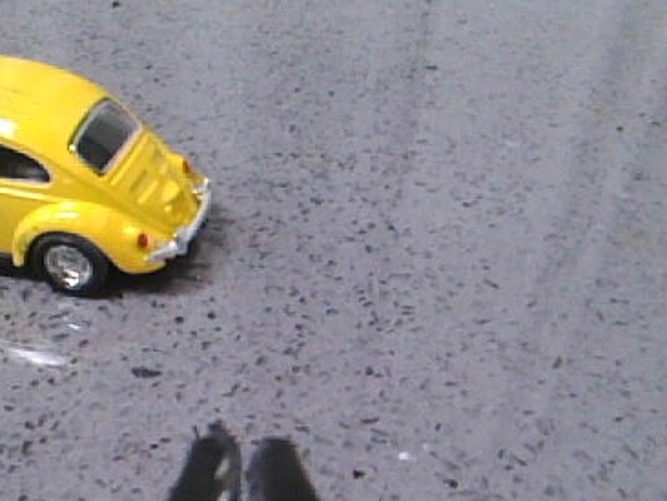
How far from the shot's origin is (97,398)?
181 millimetres

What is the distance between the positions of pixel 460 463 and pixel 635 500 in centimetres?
3.2

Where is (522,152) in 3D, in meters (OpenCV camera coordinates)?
(0.057, -0.030, 0.282)

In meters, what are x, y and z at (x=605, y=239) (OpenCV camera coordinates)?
(0.072, -0.003, 0.247)

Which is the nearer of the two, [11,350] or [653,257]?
[11,350]

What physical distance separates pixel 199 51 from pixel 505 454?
197 millimetres

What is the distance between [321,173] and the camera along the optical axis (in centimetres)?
26.1

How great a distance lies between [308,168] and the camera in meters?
0.262

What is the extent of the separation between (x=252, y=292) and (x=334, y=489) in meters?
0.060

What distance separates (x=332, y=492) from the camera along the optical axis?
169 millimetres

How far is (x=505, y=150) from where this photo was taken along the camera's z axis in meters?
0.282

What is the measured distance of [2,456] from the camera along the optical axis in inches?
6.55

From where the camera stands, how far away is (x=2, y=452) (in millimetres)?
167

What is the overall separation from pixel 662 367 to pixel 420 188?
8.3 centimetres

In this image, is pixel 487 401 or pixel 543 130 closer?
pixel 487 401

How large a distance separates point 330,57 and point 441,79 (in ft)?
0.134

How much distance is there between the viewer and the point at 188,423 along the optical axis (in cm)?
17.8

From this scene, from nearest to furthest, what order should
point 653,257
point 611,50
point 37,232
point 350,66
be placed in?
point 37,232
point 653,257
point 350,66
point 611,50

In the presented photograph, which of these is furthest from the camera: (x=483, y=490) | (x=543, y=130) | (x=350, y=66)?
(x=350, y=66)

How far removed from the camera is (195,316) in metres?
0.205

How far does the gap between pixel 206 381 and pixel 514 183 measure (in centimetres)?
12.1

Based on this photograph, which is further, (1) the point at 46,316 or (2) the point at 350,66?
(2) the point at 350,66

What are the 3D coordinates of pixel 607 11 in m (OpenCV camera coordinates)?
(0.112, -0.099, 0.386)
